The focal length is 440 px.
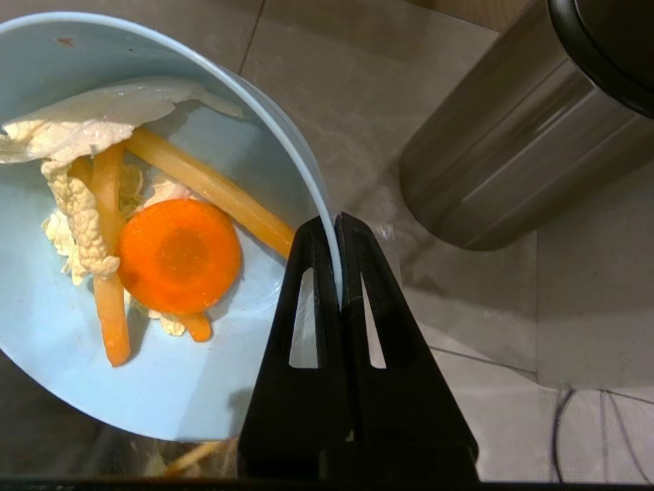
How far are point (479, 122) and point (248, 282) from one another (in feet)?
1.430

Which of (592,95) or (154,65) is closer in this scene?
(154,65)

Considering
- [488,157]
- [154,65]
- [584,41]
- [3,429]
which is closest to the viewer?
[154,65]

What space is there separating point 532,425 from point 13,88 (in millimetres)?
685

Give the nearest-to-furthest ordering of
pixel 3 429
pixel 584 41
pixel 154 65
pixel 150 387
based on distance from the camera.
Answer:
pixel 154 65 < pixel 150 387 < pixel 3 429 < pixel 584 41

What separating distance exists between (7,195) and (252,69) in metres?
0.631

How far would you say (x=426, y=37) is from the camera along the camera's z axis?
868mm

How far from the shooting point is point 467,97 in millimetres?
551

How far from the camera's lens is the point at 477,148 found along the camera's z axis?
54.2 centimetres

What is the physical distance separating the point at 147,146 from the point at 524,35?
42.8 centimetres

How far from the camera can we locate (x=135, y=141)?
154 millimetres

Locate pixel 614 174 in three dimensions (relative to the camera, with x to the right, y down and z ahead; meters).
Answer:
(0.306, -0.076, 0.490)

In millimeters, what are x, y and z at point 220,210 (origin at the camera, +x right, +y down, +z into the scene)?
(-41, -13, 167)

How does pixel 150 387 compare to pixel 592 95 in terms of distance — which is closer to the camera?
pixel 150 387

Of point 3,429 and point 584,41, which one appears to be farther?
point 584,41

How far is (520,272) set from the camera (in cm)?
70.6

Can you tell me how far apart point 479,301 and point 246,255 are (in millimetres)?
560

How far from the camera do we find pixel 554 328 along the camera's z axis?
2.092 ft

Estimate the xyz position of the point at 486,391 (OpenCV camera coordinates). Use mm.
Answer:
(218, 201, 618)

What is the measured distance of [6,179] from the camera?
14.8cm

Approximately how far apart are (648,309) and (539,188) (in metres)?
0.175

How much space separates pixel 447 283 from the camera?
665 millimetres

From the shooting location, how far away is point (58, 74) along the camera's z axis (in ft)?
0.418
